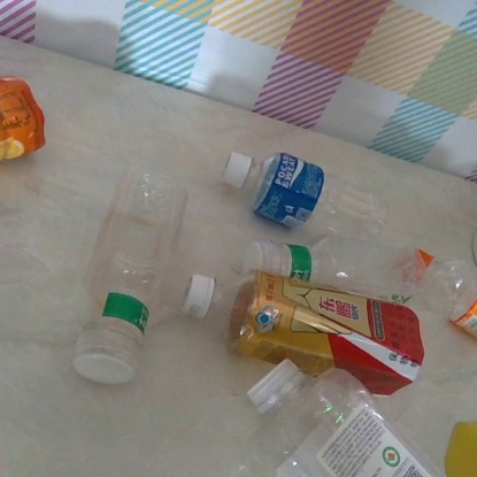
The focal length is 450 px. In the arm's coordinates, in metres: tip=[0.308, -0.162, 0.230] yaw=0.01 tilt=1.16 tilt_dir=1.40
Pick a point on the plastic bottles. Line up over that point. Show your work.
Plastic bottles: pixel (332, 333)
Where the gripper would land: below the image
Error right in the image ≈ 0.142 m
Error up in the image ≈ 0.137 m
Image right, in the arm's axes = (cos(yaw), sin(yaw)) = (cos(0.01), sin(0.01)) = (1.000, 0.010)
Image up, in the arm's axes = (-sin(yaw), cos(yaw)) = (-0.010, 1.000)
Move = error right · image right + error up · image up = 0.142 · (1.000, 0.010) + 0.137 · (-0.010, 1.000) = (0.141, 0.138) m
Target = tip + move = (0.308, -0.162) + (0.141, 0.138) = (0.449, -0.024) m
Distance to move = √(0.141² + 0.138²) = 0.197 m
Already lined up (within 0.02 m)? 0.197 ≥ 0.02, so no
